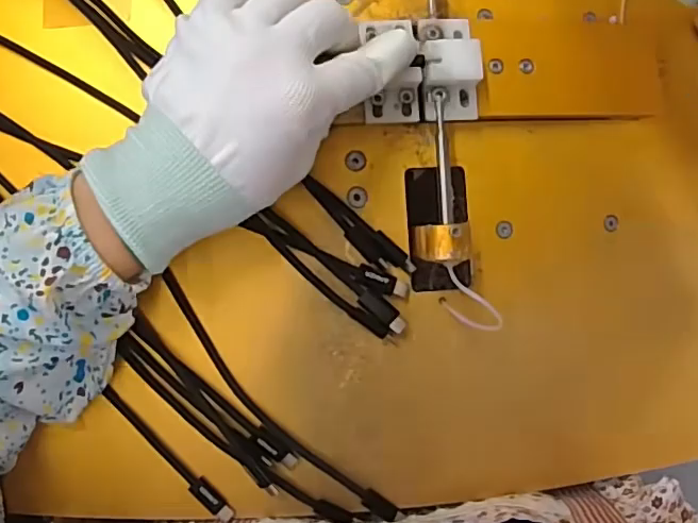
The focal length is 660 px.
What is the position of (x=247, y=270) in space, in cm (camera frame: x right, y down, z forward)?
(-4.8, 0.4, 31.1)

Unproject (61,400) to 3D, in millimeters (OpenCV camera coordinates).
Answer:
(-136, 67, 285)

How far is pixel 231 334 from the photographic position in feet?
1.021

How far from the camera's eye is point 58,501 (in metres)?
0.302

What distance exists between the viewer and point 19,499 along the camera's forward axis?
0.993 feet

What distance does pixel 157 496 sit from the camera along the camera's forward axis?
0.994ft

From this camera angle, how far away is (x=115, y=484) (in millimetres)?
302

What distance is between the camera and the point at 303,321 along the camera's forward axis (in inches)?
12.37

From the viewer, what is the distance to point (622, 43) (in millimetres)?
317

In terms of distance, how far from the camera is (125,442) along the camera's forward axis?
0.303 metres

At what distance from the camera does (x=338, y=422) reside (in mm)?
316
